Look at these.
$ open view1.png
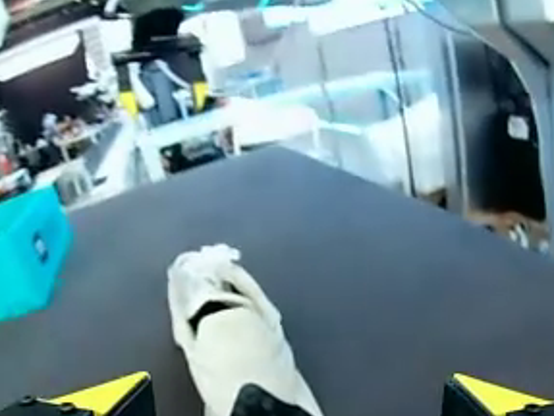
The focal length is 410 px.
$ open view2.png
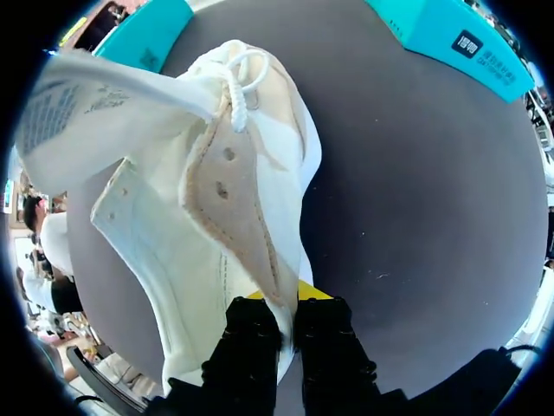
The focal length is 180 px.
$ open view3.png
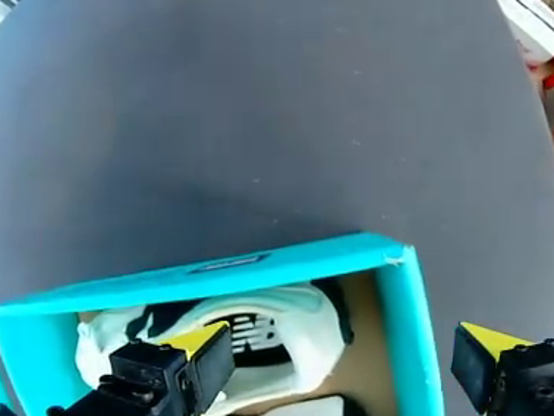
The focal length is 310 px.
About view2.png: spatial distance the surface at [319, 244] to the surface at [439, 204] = 0.4 ft
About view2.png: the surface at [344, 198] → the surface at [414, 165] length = 0.3 ft
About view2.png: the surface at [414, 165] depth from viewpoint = 0.5 ft
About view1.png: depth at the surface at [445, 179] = 7.2 ft
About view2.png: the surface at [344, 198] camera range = 0.5 ft
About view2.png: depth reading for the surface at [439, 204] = 0.5 ft
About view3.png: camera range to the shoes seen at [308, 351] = 0.5 ft
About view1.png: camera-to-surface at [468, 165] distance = 6.6 ft
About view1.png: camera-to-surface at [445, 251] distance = 1.6 ft
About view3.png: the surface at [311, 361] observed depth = 0.5 ft
